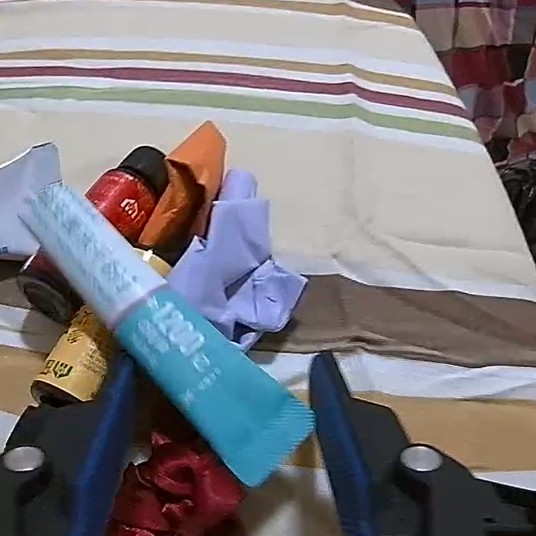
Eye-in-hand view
Which of the orange wrapper or the brown bottle at pixel (70,358) leaves more empty space between itself and the top of the image?

the brown bottle

Which of the brown bottle at pixel (70,358) or the long sachet at pixel (208,358) does not have the other one to its left, from the camera's view?

the brown bottle

Going to the long sachet at pixel (208,358) after the brown bottle at pixel (70,358), would the gripper head left or right?

right

If the red bottle at pixel (131,198) must end up exactly halfway across the photo, which way does it travel, right or left?

right

